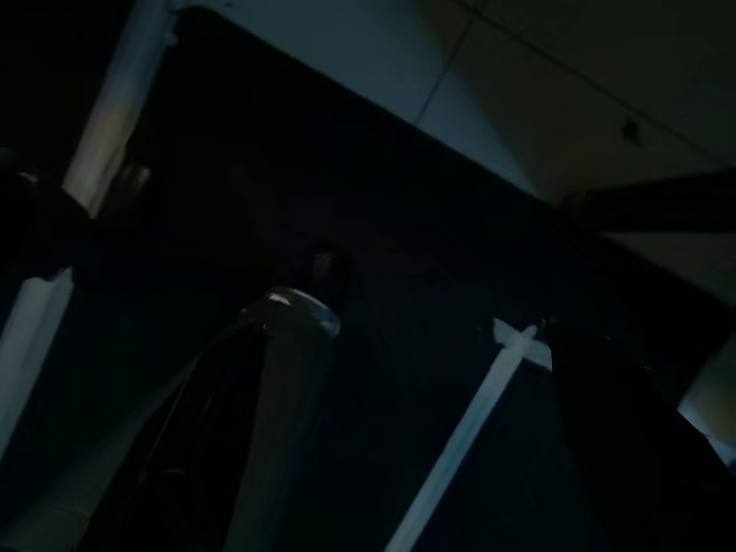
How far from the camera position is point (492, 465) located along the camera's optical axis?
697 millimetres

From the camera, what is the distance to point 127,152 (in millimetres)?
613

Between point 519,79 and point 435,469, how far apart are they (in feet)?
1.895

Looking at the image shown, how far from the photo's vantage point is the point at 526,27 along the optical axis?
639 mm

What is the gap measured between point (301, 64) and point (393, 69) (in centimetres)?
12.4

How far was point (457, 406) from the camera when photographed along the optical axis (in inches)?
26.92

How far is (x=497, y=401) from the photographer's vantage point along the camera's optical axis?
687 millimetres

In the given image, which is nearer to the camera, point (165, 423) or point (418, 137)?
point (165, 423)

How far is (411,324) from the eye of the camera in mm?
666

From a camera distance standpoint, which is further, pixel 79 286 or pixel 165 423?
pixel 79 286

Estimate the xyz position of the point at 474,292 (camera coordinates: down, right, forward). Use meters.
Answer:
(0.031, 0.152, 0.668)

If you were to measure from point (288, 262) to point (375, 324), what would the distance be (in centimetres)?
15.1

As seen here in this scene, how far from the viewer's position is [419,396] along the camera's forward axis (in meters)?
0.678

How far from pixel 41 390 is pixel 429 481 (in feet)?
1.861

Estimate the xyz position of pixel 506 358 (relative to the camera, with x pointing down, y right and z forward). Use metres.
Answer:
(0.128, 0.203, 0.681)

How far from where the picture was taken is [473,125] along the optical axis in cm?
64.3

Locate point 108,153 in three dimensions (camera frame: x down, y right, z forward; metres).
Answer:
(-0.158, -0.350, 0.619)

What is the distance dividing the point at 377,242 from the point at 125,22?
44.2 centimetres

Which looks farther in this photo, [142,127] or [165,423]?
[142,127]

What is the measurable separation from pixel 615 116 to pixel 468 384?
44.4 centimetres

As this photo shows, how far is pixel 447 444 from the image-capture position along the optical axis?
2.262 ft
